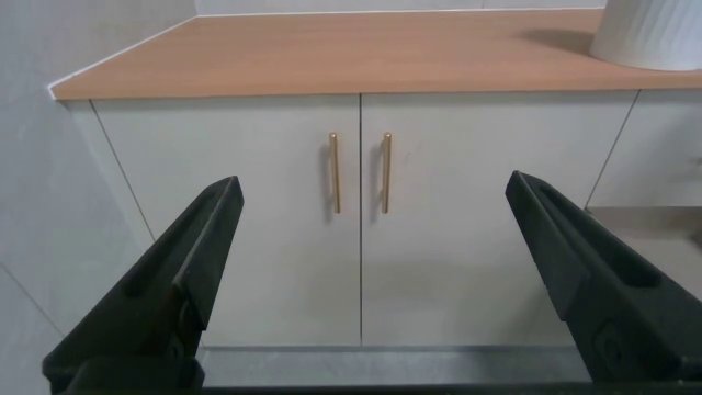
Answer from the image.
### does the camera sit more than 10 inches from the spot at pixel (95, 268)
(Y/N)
Y

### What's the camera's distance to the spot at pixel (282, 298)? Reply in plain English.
Maybe 29.8 inches.

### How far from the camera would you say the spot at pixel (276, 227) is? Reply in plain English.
Roughly 24.7 inches.

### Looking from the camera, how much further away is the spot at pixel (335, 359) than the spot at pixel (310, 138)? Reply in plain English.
Looks like 16.9 inches.

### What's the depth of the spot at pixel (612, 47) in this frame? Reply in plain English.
I'd estimate 19.2 inches.

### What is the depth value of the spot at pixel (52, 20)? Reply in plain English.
18.3 inches from the camera.

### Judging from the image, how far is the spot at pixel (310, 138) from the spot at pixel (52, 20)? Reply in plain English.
~14.9 inches

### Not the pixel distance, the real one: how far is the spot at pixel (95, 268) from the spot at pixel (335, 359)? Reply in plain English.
About 24.6 inches.

